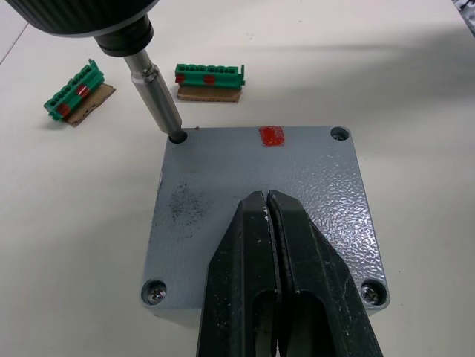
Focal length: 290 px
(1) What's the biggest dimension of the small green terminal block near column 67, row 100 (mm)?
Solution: The estimate for the length of the small green terminal block near column 67, row 100 is 44 millimeters.
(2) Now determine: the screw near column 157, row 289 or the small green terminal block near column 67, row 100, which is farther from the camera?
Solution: Depth comparison of the screw near column 157, row 289 and the small green terminal block near column 67, row 100: the farther is the small green terminal block.
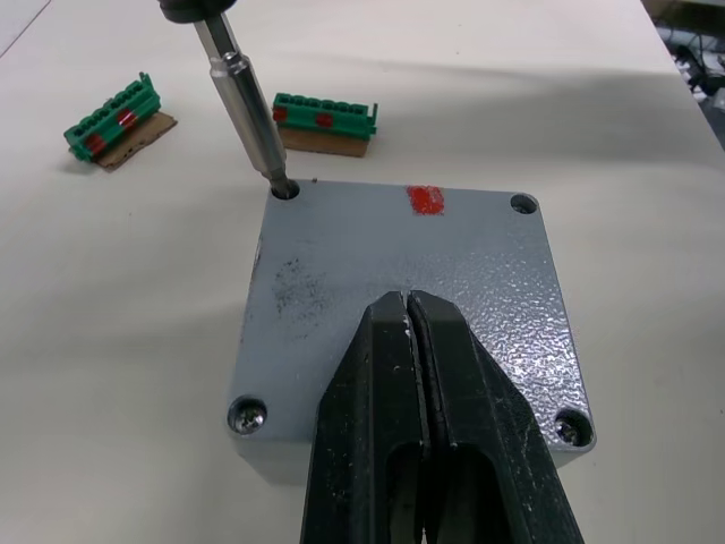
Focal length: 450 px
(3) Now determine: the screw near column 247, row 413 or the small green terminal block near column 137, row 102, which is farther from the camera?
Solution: Depth comparison of the screw near column 247, row 413 and the small green terminal block near column 137, row 102: the farther is the small green terminal block.
